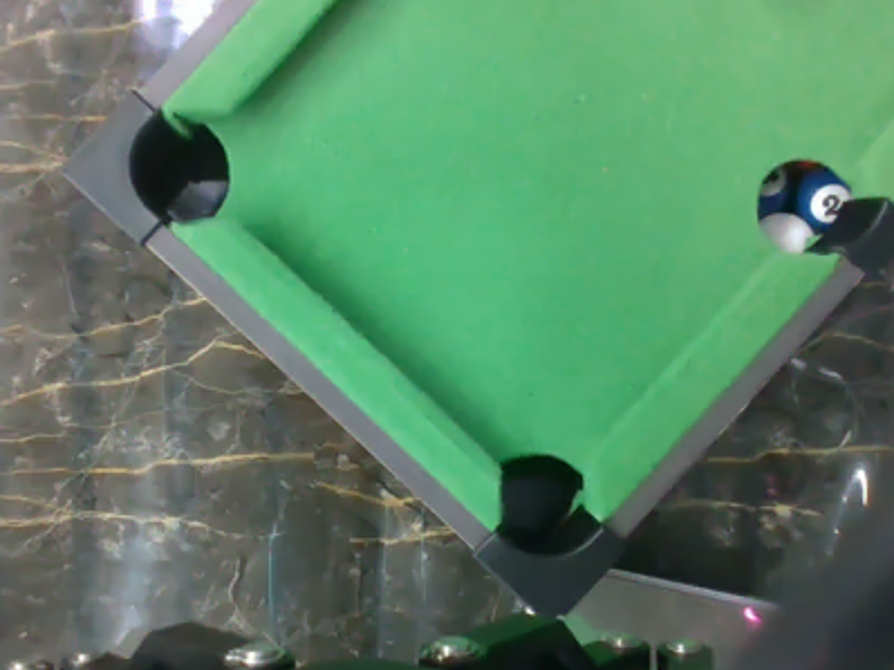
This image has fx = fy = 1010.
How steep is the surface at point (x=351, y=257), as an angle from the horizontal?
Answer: Approximately 1 degree
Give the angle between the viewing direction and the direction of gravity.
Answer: Approximately 5 degrees
